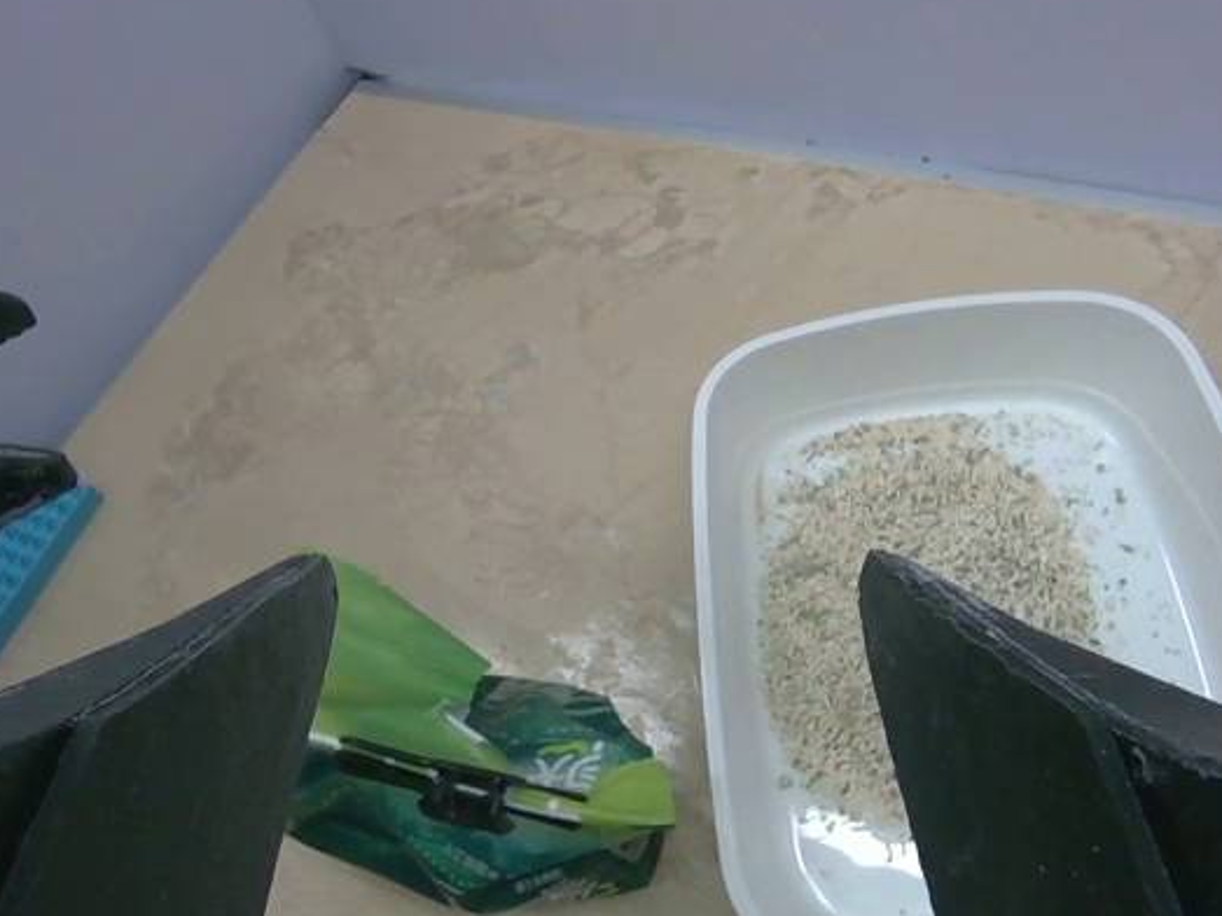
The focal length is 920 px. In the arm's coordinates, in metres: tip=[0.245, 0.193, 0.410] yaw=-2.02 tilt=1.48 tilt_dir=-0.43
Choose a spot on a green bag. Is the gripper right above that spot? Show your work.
Green bag: pixel (484, 790)
Where the gripper would land: (788, 913)
Gap right in the picture ≈ -0.096 m
Gap up in the picture ≈ 0.025 m
Picture right, in the arm's axes = (cos(yaw), sin(yaw)) = (cos(-2.02), sin(-2.02)) = (-0.434, -0.901)
Picture up, in the arm's axes = (-sin(yaw), cos(yaw)) = (0.901, -0.434)
Move = gap right × picture right + gap up × picture up = -0.096 × (-0.434, -0.901) + 0.025 × (0.901, -0.434) = (0.064, 0.076) m
Goal = tip + move = (0.245, 0.193) + (0.064, 0.076) = (0.309, 0.269) m
Length of the move = √(0.064² + 0.076²) = 0.099 m
Lined up (within 0.02 m)? 0.099 ≥ 0.02, so no
